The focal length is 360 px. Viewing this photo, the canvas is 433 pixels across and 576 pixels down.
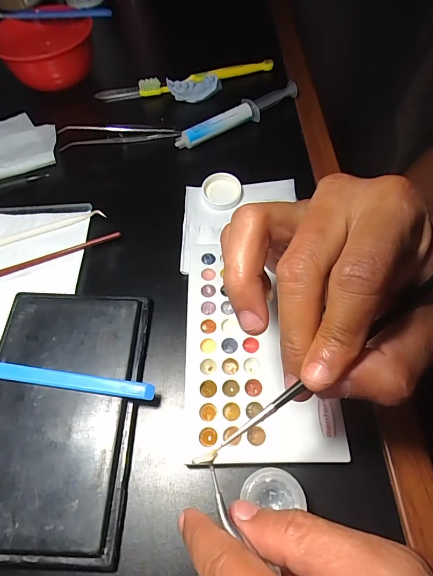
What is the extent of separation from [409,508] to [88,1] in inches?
27.35

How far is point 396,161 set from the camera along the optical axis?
1062 millimetres

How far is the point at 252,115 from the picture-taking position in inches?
13.97

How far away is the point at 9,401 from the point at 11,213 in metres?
0.176

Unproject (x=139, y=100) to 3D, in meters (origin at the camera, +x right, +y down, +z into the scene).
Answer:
(-0.087, -0.211, 0.405)

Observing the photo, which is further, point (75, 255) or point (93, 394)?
point (75, 255)

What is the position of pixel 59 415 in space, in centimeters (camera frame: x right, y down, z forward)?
(-9.2, 7.4, 21.0)

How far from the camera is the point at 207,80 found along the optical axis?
0.382 meters

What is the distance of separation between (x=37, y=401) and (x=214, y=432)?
10.6 centimetres

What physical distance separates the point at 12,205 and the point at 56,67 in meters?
0.176

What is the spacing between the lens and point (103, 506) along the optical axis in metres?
0.191

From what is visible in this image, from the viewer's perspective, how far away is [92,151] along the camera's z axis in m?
0.361

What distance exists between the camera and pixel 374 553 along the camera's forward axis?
11.9 cm

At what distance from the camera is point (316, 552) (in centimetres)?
12.4

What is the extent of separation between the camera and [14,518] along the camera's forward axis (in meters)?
0.185

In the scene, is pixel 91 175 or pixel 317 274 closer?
pixel 317 274

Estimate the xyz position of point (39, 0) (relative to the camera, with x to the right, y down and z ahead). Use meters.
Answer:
(-0.268, -0.435, 0.545)

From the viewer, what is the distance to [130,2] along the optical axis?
21.28 inches

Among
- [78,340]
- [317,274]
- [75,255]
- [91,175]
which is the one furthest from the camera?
[91,175]

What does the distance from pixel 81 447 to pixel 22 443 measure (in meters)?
0.033

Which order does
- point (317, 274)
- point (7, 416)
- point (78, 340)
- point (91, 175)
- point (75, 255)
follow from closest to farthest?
point (317, 274), point (7, 416), point (78, 340), point (75, 255), point (91, 175)

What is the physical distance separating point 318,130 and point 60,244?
260 millimetres

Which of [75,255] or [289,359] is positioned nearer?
[289,359]
